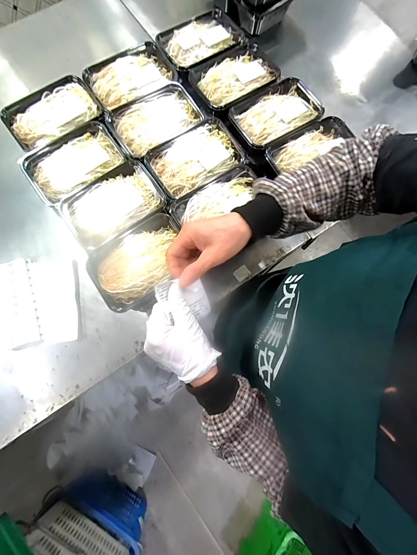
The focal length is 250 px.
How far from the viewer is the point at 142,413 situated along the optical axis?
1344 millimetres

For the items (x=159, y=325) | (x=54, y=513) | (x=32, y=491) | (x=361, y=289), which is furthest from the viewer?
(x=32, y=491)

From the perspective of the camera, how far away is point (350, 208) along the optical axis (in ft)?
1.168

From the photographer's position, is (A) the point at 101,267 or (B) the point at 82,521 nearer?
(A) the point at 101,267

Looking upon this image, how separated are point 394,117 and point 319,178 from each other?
0.736m

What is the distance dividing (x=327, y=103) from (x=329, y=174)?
664mm

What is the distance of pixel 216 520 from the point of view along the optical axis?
1.262 metres

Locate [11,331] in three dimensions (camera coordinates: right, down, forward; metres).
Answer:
(-0.474, 0.131, 0.597)

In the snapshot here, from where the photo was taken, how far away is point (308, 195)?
1.055 ft

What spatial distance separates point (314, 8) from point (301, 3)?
0.179ft

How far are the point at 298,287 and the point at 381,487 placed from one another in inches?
7.12

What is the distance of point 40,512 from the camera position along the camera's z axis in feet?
3.048

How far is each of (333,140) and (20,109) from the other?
658 millimetres

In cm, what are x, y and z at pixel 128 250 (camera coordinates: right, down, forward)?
(-14.6, -4.9, 45.5)

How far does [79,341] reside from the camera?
23.71 inches

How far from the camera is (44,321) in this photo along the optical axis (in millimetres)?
606

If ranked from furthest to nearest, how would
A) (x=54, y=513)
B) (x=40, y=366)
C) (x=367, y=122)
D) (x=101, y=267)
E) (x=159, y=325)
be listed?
(x=54, y=513) → (x=367, y=122) → (x=40, y=366) → (x=101, y=267) → (x=159, y=325)

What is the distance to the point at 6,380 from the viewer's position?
58.7 cm

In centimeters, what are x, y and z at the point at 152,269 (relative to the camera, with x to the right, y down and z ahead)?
(-10.3, -1.4, 45.1)

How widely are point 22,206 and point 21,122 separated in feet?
0.787

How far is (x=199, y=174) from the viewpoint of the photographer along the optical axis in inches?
19.38

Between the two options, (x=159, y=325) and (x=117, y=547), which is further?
(x=117, y=547)

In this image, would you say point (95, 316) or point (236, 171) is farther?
point (95, 316)
